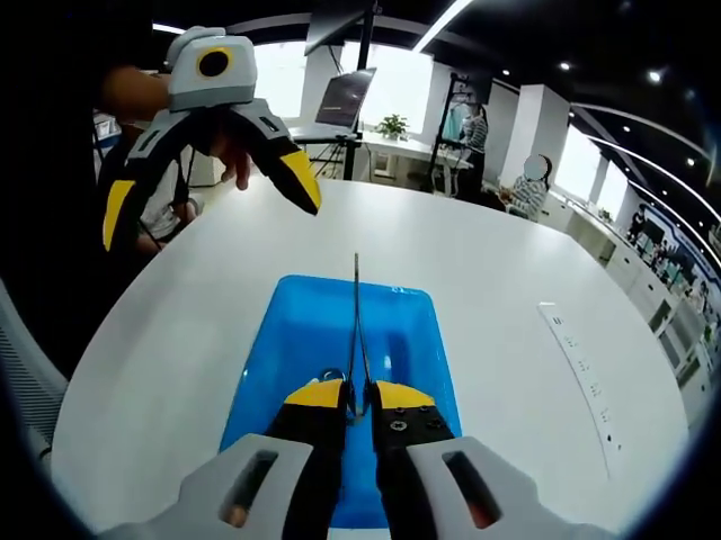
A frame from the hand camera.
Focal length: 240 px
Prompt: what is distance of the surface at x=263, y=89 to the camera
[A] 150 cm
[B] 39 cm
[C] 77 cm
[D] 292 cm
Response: [D]

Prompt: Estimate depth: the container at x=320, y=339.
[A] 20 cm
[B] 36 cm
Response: [A]

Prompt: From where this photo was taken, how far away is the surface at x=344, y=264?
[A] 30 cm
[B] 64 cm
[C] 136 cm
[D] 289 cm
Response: [A]

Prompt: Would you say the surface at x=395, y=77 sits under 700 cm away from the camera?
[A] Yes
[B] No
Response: [A]

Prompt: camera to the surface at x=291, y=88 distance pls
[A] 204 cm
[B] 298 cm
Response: [B]

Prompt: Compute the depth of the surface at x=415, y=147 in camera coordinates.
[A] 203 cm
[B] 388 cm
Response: [A]

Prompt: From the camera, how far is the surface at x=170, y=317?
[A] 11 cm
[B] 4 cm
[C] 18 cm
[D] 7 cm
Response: [C]

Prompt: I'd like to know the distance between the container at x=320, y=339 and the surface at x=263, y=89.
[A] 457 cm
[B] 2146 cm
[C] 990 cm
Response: [A]

